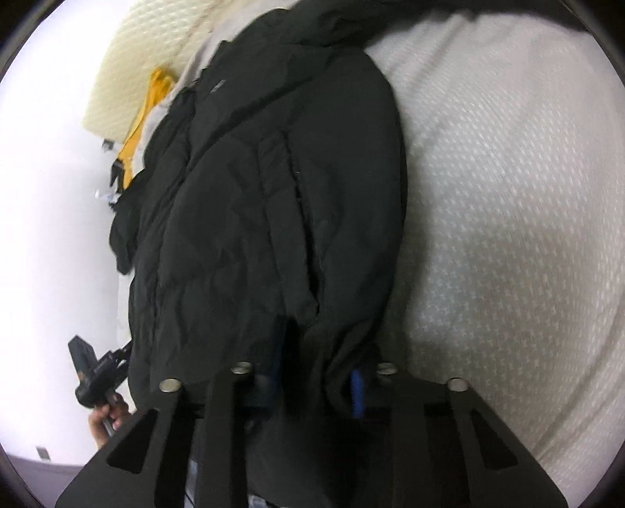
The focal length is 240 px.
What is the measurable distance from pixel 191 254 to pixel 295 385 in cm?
13.3

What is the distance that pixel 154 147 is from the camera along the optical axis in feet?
1.305

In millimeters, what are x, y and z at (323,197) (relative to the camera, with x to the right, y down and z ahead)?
(7, -35, 130)

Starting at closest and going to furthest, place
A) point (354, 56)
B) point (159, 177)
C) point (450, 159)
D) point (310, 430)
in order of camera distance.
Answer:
point (310, 430)
point (450, 159)
point (354, 56)
point (159, 177)

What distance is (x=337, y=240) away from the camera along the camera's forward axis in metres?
0.117

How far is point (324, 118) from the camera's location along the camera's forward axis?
14.7cm

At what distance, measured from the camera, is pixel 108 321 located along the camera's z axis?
3.383ft

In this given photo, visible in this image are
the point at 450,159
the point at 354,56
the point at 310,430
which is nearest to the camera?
the point at 310,430

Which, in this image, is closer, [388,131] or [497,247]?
[497,247]

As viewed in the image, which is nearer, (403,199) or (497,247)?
(497,247)

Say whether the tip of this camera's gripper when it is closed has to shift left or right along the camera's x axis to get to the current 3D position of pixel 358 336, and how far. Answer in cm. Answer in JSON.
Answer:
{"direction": "right", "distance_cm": 1.9}

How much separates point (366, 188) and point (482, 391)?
12.0 centimetres

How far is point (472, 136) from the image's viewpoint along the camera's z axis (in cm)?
10.0

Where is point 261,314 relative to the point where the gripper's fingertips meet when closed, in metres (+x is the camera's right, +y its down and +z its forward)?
(-0.029, -0.006, 0.004)

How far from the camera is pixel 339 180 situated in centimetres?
12.9

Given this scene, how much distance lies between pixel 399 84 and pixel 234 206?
0.512 ft

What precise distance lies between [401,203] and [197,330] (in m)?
0.156

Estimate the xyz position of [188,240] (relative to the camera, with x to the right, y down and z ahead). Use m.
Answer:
(-0.102, -0.017, 0.182)

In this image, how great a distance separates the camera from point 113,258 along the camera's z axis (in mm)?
1155

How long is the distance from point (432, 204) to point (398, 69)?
0.414 feet

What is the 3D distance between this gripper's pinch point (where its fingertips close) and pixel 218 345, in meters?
0.064

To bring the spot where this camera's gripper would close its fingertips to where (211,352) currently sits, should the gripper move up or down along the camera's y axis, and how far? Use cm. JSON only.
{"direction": "down", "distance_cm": 2.5}

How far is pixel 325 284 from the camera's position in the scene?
115mm

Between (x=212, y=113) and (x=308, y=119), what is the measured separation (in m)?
0.179

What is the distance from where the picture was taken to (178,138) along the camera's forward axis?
1.114ft

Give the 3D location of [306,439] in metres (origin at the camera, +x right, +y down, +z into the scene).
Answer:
(-0.002, 0.080, 0.086)
